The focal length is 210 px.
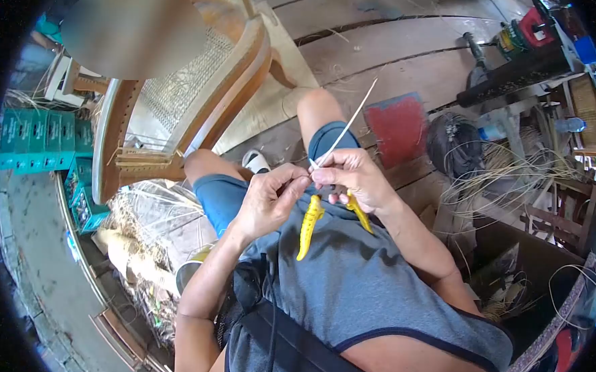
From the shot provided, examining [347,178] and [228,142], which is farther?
[228,142]

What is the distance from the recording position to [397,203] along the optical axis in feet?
0.890

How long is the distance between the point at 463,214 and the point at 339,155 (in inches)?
35.62

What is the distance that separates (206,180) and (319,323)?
37.4cm

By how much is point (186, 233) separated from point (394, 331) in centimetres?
108.4

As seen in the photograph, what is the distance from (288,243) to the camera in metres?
0.357

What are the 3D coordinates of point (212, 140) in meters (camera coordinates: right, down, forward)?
(-0.248, -0.130, 0.550)

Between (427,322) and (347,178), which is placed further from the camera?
(347,178)

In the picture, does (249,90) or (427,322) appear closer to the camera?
(427,322)

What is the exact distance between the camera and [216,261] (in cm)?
27.9

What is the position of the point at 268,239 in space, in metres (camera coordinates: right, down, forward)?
(-0.065, 0.116, 0.435)

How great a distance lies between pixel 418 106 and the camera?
0.825 meters

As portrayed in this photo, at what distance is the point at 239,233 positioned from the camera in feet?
0.899

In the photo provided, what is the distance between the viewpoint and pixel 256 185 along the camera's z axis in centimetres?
26.6

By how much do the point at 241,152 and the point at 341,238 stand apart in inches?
27.99

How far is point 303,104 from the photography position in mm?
446

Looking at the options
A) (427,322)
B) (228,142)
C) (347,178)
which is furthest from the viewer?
(228,142)

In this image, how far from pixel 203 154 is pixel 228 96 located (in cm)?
15.8

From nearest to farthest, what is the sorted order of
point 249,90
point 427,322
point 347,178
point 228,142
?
point 427,322
point 347,178
point 249,90
point 228,142

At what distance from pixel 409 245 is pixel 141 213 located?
1345 mm

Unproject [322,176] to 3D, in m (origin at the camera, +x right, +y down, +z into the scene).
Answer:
(0.034, -0.014, 0.286)

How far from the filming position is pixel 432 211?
805mm

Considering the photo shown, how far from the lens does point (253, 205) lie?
0.266m
